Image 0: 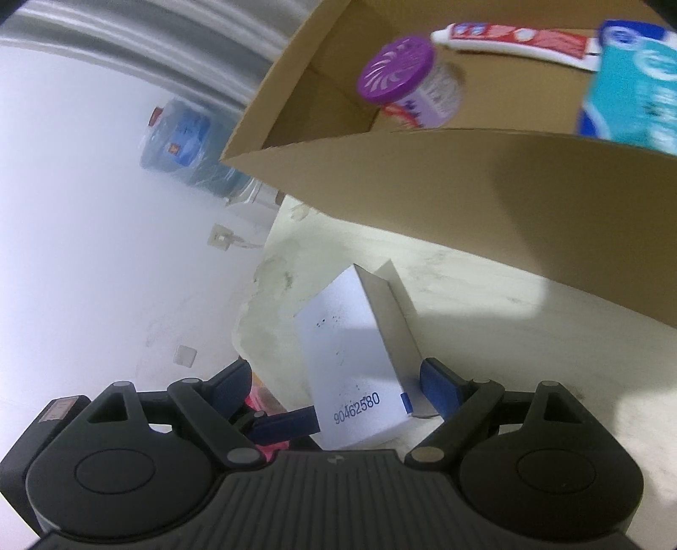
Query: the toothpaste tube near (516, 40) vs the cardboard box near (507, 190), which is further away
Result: the toothpaste tube
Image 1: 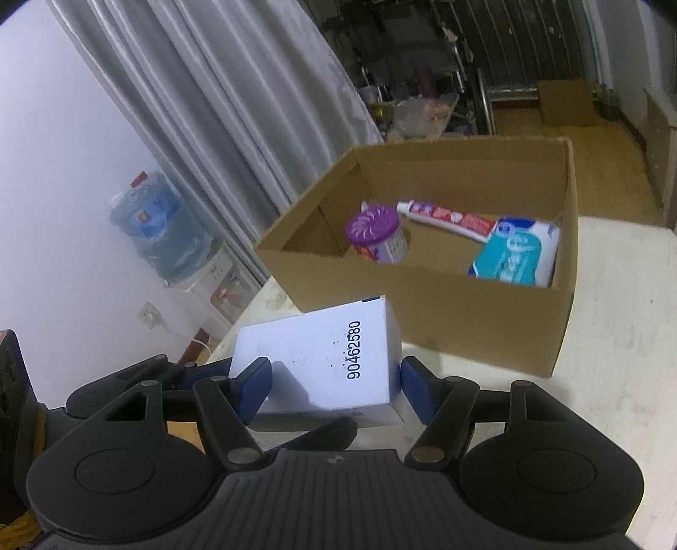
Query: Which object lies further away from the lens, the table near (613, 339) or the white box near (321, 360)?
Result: the table
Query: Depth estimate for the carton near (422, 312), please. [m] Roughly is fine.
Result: ~0.24 m
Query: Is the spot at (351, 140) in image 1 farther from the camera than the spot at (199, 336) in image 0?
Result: nope
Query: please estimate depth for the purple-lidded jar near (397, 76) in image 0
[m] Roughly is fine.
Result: ~0.18 m
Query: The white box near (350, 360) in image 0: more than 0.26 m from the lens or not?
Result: nope
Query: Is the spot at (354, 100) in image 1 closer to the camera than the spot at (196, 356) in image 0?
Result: yep
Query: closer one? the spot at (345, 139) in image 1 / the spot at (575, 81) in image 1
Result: the spot at (345, 139) in image 1
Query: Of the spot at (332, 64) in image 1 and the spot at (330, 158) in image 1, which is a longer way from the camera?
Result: the spot at (330, 158) in image 1
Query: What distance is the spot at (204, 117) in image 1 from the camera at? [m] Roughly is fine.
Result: ~0.61 m
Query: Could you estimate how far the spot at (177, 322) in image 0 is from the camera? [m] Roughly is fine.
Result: ~1.09 m
